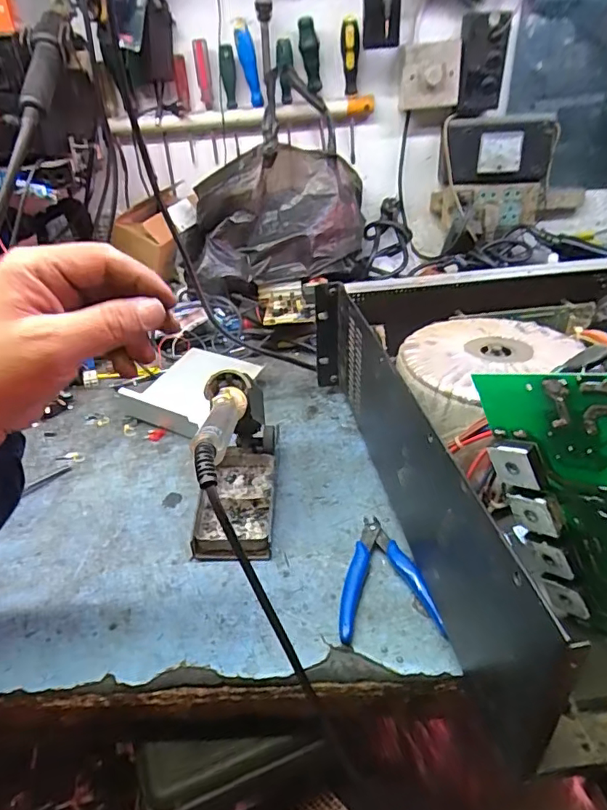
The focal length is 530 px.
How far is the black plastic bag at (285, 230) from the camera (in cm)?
86.5
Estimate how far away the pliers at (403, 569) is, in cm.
43.3
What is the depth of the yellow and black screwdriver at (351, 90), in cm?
86.6
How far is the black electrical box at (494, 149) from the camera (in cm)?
87.2
